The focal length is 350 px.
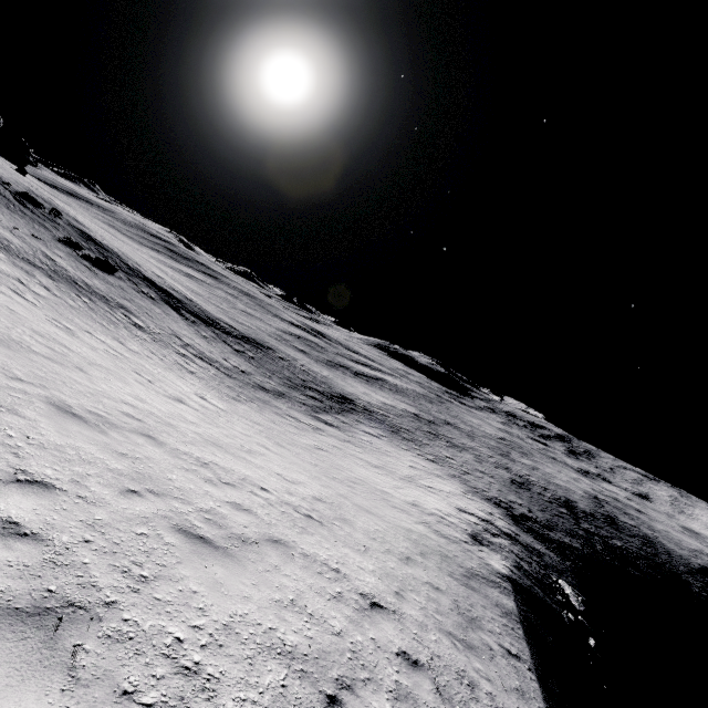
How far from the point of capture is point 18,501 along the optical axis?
162 inches

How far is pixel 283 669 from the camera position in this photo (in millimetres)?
4008

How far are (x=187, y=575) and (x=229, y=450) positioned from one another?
6969 millimetres

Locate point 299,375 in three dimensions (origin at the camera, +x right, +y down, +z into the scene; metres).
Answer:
(-6.63, 2.61, 42.88)

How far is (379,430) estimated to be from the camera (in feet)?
123

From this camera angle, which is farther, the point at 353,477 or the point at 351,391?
the point at 351,391

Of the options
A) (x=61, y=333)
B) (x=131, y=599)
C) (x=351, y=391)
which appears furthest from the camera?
(x=351, y=391)

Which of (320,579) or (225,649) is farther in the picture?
(320,579)

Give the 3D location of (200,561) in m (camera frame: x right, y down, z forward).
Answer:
(-2.17, 2.93, 5.00)

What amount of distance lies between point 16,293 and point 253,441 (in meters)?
11.2

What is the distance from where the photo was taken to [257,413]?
2211cm

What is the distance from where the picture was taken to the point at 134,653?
3.21 meters

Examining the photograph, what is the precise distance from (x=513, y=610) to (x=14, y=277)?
2483 cm

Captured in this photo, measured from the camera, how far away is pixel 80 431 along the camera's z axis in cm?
670

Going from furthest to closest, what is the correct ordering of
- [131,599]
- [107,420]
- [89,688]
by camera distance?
[107,420] → [131,599] → [89,688]

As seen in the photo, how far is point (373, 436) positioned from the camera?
34.0 m

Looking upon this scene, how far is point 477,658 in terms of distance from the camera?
7383mm

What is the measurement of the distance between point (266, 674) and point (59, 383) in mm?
8210

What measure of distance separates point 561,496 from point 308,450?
45.5 m

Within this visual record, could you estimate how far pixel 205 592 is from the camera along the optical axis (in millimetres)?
4449

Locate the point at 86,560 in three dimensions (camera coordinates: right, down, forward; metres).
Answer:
(-2.93, 2.26, 3.88)

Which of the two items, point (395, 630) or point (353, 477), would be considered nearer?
point (395, 630)

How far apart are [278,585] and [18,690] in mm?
3491
